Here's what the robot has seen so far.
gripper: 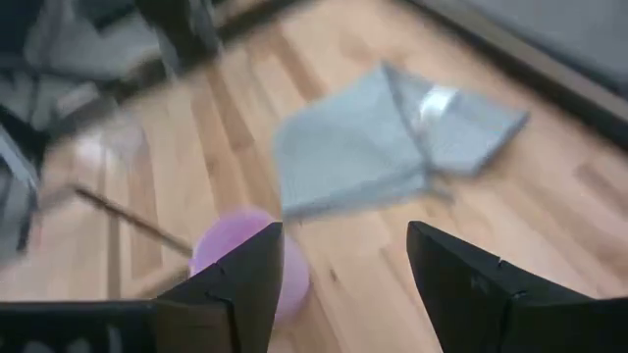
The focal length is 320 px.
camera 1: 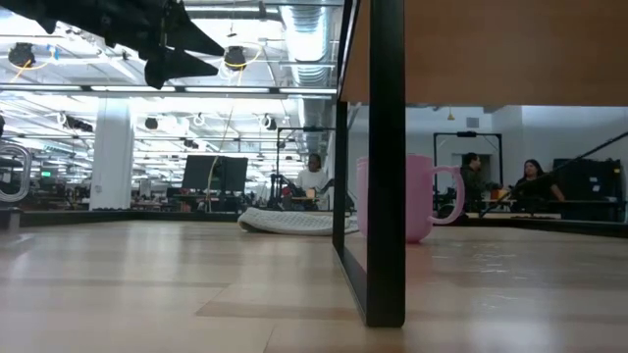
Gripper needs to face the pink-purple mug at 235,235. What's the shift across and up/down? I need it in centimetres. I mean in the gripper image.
left: 8.2 cm and down: 9.4 cm
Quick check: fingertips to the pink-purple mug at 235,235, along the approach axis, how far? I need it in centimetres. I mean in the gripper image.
15.5 cm
